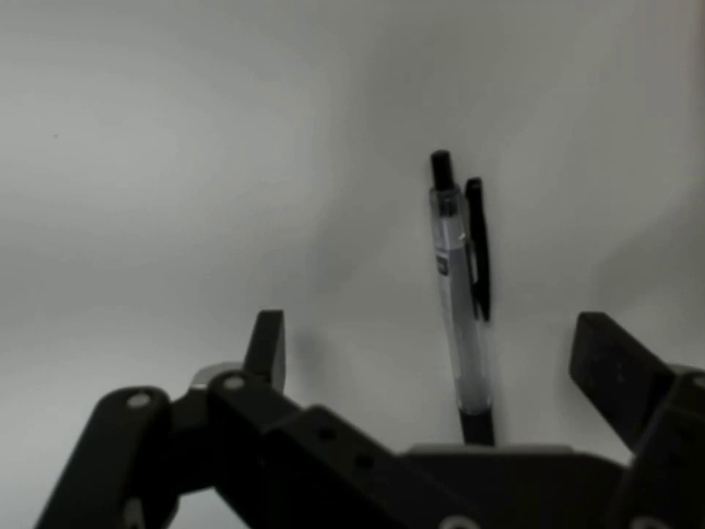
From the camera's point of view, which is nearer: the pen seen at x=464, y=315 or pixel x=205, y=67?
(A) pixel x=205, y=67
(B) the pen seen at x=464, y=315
(A) pixel x=205, y=67
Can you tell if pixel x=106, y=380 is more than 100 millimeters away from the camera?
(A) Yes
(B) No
(A) Yes
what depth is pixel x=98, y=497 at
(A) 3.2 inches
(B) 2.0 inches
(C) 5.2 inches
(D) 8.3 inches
(A) 3.2 inches
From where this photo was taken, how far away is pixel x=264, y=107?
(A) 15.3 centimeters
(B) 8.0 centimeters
(A) 15.3 centimeters
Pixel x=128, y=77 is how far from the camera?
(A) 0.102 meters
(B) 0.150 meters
(B) 0.150 meters
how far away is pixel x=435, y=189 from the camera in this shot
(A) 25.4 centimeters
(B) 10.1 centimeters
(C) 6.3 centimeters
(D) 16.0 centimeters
(D) 16.0 centimeters
